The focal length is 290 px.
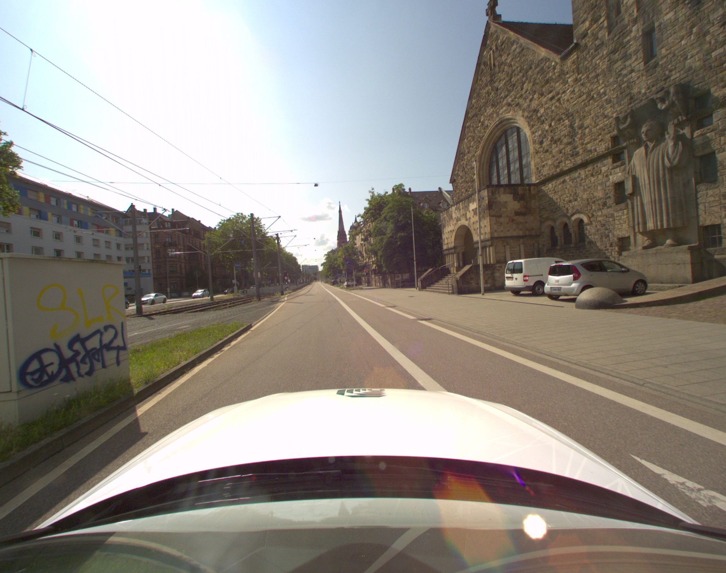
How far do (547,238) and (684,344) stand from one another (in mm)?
15913

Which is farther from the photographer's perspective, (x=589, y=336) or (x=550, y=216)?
(x=550, y=216)

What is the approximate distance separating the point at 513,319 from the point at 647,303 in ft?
13.0

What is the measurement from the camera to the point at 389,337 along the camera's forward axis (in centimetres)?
766

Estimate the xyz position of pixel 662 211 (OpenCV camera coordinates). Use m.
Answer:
(12.57, -3.11, 12.56)

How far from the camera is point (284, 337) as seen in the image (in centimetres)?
833

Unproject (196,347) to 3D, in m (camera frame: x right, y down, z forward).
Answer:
(-3.67, 1.32, 6.48)

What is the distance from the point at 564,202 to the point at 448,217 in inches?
342

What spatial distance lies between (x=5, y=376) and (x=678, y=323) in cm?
1144

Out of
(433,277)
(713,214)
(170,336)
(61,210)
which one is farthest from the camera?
(61,210)

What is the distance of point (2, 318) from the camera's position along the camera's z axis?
3005mm

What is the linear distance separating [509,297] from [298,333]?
11084mm

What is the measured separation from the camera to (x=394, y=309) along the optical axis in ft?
46.8

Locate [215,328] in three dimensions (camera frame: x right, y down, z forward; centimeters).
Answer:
(-473, 132, 939)

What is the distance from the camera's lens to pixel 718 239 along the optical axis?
1145 cm

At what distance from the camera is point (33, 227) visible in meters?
42.5

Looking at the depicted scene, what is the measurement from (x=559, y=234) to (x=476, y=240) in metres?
4.89

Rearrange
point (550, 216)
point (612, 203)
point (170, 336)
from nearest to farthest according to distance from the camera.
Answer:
point (170, 336)
point (612, 203)
point (550, 216)

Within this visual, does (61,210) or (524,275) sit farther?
(61,210)

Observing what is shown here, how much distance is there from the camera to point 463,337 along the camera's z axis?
7.32m

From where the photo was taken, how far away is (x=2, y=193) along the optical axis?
940 inches

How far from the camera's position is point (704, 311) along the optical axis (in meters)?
7.73

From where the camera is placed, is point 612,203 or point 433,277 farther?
point 433,277
